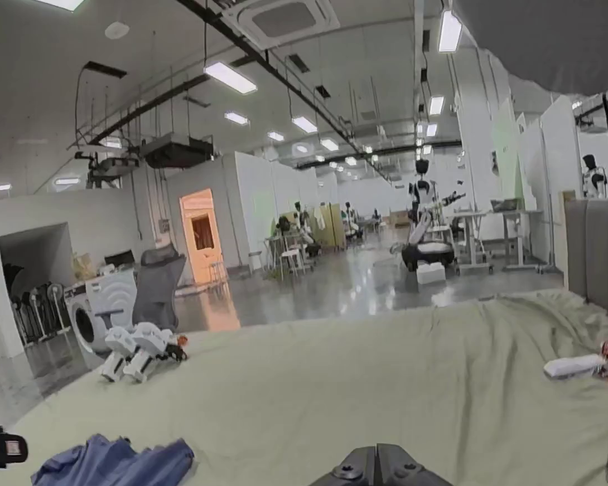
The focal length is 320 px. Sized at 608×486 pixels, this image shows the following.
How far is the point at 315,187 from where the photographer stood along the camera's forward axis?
750.2cm

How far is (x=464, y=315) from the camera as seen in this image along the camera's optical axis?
2.928 feet

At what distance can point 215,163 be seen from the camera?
7474 millimetres

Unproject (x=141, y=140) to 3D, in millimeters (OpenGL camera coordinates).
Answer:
(-4103, 2673, -7276)

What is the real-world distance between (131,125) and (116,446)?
27.008ft

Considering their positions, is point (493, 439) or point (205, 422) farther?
point (205, 422)

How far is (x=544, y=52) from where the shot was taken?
2.649 ft

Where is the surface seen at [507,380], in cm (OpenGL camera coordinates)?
(39.0, -26.0, -48.2)

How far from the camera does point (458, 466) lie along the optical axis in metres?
0.321

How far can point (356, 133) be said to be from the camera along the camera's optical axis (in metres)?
7.557

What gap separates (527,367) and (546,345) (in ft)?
0.371

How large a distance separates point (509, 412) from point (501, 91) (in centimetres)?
650.0

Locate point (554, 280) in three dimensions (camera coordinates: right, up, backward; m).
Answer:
(2.439, -0.261, -2.431)

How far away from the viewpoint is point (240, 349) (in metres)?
1.046

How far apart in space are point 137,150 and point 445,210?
7003 mm

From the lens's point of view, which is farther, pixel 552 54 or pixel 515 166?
pixel 515 166

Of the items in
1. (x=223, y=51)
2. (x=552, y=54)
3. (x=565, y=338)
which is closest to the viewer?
(x=565, y=338)

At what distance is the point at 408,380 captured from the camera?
1.968 ft

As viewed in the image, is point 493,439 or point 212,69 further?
point 212,69

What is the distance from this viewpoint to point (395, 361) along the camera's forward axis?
2.315 ft

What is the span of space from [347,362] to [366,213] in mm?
6389

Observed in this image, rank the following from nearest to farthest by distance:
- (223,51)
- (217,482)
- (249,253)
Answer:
(217,482), (223,51), (249,253)

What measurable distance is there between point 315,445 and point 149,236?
8.169 m
